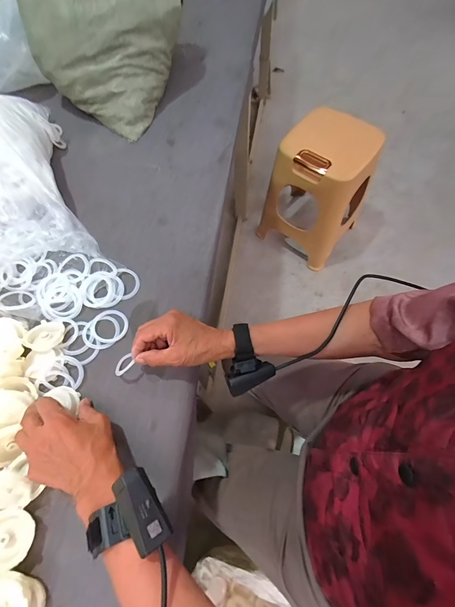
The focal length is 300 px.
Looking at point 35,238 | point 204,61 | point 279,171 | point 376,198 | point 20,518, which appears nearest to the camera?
point 20,518

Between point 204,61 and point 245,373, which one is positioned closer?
point 245,373

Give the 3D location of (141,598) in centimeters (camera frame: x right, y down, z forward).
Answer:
(-7.7, 26.4, 26.7)

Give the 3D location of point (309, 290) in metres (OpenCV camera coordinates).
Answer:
(0.356, -0.055, 1.288)

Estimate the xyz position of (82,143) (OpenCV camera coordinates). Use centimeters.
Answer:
(-32.6, -35.9, 67.1)

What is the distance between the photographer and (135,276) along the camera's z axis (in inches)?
20.63

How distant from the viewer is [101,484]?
324 millimetres

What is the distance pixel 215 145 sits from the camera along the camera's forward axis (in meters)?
0.653

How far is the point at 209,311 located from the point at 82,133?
769 mm

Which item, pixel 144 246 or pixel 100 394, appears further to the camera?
pixel 144 246

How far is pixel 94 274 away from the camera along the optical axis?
51.1 centimetres

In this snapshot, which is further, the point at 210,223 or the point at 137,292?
the point at 210,223

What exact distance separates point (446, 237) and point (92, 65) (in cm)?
155.6

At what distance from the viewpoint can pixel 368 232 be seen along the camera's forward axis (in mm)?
1400

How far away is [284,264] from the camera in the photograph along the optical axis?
1365mm

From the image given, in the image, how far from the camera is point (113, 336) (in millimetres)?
474

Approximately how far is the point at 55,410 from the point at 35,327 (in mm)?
175

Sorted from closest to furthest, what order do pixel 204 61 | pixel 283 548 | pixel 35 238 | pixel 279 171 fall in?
pixel 283 548 → pixel 35 238 → pixel 204 61 → pixel 279 171

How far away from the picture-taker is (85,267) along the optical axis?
1.729ft

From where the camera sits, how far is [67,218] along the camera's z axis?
526mm

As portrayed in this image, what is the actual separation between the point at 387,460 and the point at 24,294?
0.572 m

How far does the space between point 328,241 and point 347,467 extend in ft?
3.493

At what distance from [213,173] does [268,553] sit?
68.0 cm
